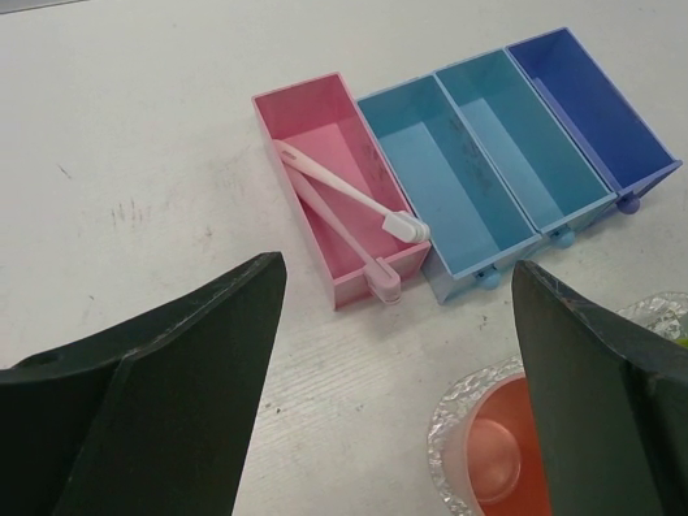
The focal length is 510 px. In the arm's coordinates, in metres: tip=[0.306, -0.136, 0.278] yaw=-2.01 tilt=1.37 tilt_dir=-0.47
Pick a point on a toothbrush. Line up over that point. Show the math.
Toothbrush: pixel (399, 224)
Spot straight below the gripper: (357, 394)
Gap right in the picture: about 0.019 m
Gap up in the picture: about 0.101 m
Picture right, in the arm's axes = (cos(yaw), sin(yaw)) = (cos(-2.01), sin(-2.01)) = (-0.425, -0.905)
Picture up, in the arm's axes = (-sin(yaw), cos(yaw)) = (0.905, -0.425)
Move = gap right * picture right + gap up * picture up = 0.019 * (-0.425, -0.905) + 0.101 * (0.905, -0.425) = (0.083, -0.060) m
Goal = tip + move = (0.306, -0.136) + (0.083, -0.060) = (0.389, -0.196) m
Length of the move = sqrt(0.083^2 + (-0.060)^2) = 0.102 m
Lined up to begin with (within 0.02 m)? 0.102 >= 0.02, so no
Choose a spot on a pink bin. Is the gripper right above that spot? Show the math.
Pink bin: pixel (314, 113)
Spot straight below the gripper: (357, 394)
Gap right in the picture: about -0.055 m
Gap up in the picture: about 0.227 m
Picture right, in the arm's axes = (cos(yaw), sin(yaw)) = (cos(-2.01), sin(-2.01)) = (-0.425, -0.905)
Picture up, in the arm's axes = (-sin(yaw), cos(yaw)) = (0.905, -0.425)
Move = gap right * picture right + gap up * picture up = -0.055 * (-0.425, -0.905) + 0.227 * (0.905, -0.425) = (0.229, -0.047) m
Goal = tip + move = (0.306, -0.136) + (0.229, -0.047) = (0.535, -0.183) m
Length of the move = sqrt(0.229^2 + (-0.047)^2) = 0.234 m
Lined up (within 0.02 m)? 0.234 >= 0.02, so no
